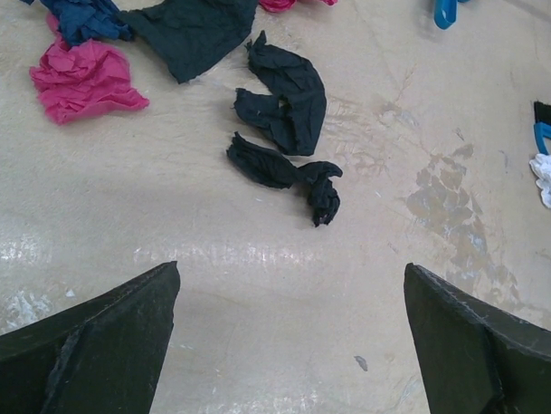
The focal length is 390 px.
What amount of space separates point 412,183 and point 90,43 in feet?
0.83

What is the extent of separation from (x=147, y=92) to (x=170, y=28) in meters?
0.05

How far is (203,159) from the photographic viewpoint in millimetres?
255

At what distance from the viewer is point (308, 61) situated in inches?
11.27

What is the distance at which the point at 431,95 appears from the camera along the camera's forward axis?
1.179ft

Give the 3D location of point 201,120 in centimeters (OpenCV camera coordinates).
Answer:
(-4.8, -5.7, 26.0)

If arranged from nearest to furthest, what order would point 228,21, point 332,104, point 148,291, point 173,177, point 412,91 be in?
point 148,291
point 173,177
point 228,21
point 332,104
point 412,91

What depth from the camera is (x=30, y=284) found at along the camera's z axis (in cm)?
20.7

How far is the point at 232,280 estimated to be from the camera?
24.9 cm

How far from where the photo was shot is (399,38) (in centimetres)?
35.5

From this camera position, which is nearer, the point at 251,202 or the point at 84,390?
the point at 84,390

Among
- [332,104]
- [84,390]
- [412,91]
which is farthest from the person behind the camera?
[412,91]

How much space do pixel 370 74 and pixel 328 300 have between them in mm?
195

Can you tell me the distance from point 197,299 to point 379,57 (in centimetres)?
25.6

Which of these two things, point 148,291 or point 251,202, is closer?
point 148,291

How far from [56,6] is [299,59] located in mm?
150

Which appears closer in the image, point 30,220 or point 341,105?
point 30,220

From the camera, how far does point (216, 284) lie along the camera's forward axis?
0.24 metres

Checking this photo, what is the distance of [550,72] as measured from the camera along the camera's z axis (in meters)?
0.47

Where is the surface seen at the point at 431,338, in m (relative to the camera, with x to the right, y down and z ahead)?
(0.046, 0.039, 0.110)

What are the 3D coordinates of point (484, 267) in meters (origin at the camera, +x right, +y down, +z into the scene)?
(0.197, 0.057, 0.347)

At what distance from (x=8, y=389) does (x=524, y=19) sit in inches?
23.46

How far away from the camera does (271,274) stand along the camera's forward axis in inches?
10.25
